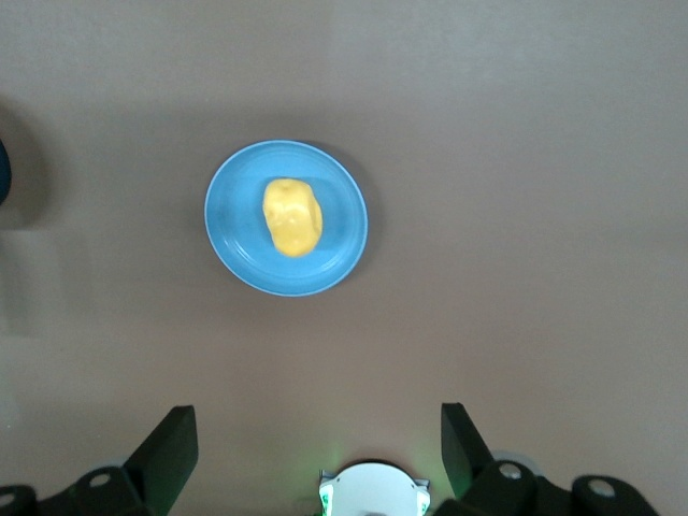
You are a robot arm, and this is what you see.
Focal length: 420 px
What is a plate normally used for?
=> It is normally used for holding and serving food.
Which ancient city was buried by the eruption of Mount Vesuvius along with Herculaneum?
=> Pompeii
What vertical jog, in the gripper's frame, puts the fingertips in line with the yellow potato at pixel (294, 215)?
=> up by 7.3 centimeters
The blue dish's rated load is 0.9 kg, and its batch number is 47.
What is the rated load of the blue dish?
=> 0.9 kg
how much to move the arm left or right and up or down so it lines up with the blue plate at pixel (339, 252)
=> right by 0.5 centimeters and up by 2.7 centimeters
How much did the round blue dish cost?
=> Can't tell from the photo.
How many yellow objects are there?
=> One.
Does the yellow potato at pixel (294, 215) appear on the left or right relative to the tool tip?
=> left
